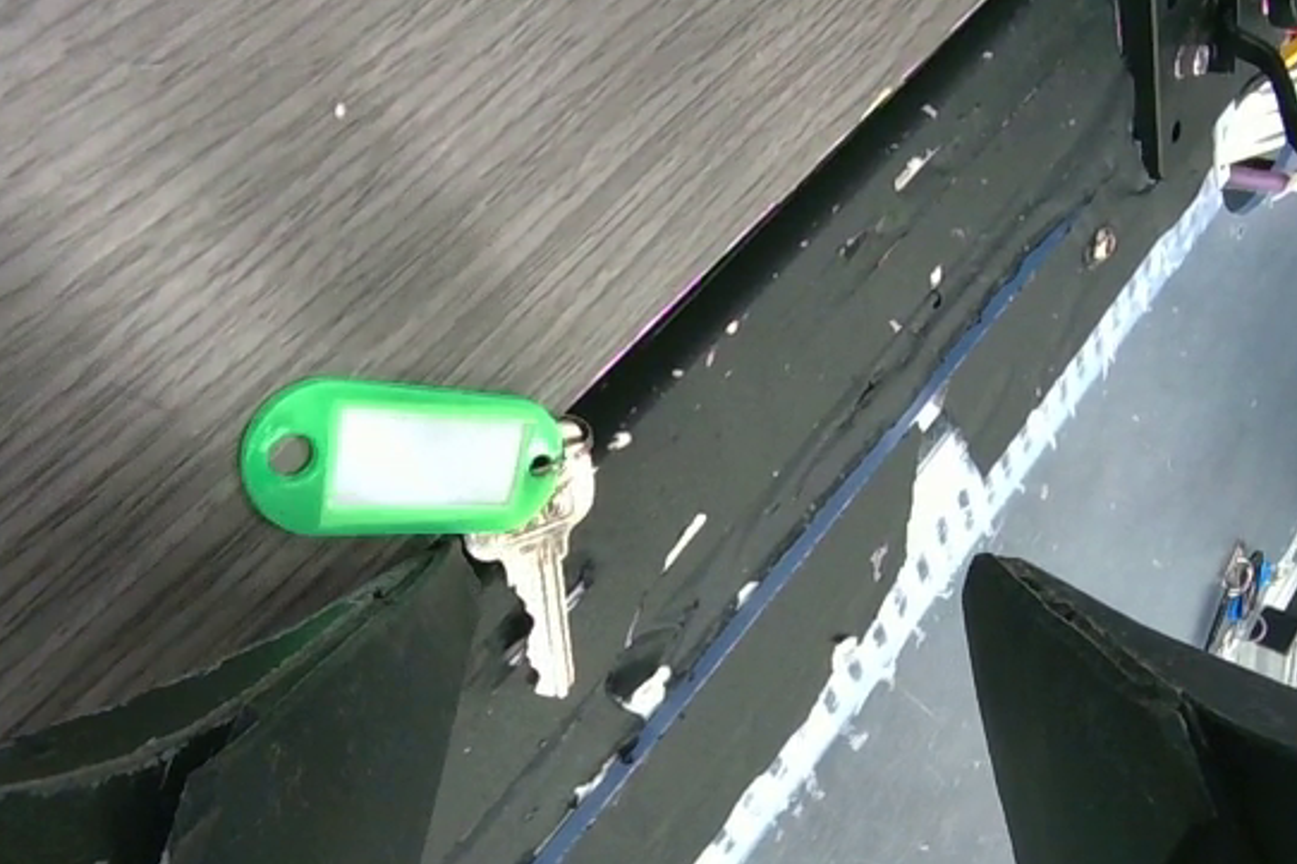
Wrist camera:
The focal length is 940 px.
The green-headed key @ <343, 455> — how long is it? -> approx. 4.8 centimetres
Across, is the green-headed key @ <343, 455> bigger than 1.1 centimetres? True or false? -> true
